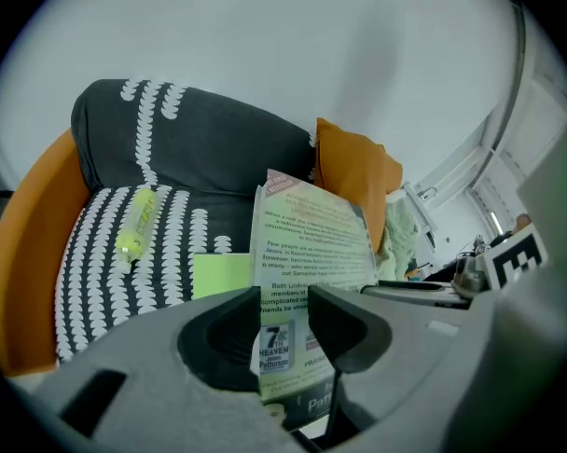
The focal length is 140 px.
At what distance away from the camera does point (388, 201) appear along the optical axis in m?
0.59

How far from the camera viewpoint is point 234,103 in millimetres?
298

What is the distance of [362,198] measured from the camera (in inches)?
16.30

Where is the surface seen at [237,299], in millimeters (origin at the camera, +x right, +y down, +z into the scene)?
(-27, 43, 76)

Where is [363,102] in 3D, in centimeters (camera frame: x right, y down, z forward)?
(29.7, -46.1, 36.9)

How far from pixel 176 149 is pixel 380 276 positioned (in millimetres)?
891

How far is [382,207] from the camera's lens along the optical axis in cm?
48.3

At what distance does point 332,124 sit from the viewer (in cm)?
37.7

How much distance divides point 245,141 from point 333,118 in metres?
0.34

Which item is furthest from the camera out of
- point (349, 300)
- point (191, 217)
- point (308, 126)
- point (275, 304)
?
point (308, 126)

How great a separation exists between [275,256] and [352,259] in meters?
0.09

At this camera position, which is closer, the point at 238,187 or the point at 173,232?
the point at 173,232

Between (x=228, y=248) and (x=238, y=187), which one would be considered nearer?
(x=228, y=248)

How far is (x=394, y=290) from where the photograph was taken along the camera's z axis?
107mm

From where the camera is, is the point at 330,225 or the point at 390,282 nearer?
the point at 330,225

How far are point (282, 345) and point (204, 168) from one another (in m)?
0.46

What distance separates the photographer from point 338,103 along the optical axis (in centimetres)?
37.2

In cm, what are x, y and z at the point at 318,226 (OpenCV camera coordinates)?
(3.3, 0.1, 12.9)

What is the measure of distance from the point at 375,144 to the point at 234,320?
0.64 metres

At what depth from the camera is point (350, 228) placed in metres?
0.15

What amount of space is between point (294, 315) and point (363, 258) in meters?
0.10

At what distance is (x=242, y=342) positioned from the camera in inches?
2.73

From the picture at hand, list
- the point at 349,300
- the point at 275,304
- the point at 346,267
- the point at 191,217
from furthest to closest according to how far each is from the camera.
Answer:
the point at 191,217
the point at 346,267
the point at 275,304
the point at 349,300
